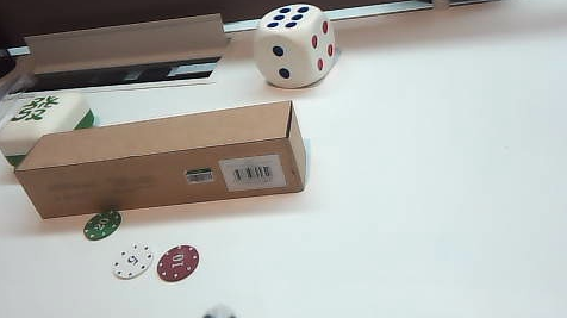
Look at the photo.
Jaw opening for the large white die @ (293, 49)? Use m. Maybe 0.10m.
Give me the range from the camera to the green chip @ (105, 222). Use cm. Roughly 56cm from the viewpoint.
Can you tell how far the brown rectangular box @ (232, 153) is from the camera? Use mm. 513mm or so.
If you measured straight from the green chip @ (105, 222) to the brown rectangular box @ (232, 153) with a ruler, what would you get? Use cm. It's about 16cm.
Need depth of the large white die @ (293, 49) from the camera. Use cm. I'd estimate 65cm.
